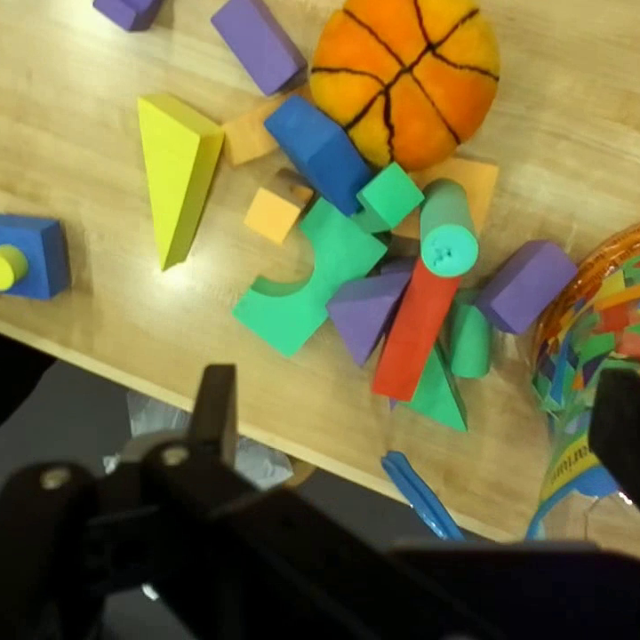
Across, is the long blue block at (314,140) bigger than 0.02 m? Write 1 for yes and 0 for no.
1
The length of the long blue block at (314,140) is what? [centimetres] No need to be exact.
It measures roughly 9 cm.
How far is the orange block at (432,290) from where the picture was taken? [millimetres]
Its depth is about 532 mm.
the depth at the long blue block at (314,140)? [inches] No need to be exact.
The depth is 19 in.
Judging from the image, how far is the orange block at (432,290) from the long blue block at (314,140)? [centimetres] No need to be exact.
About 15 cm apart.
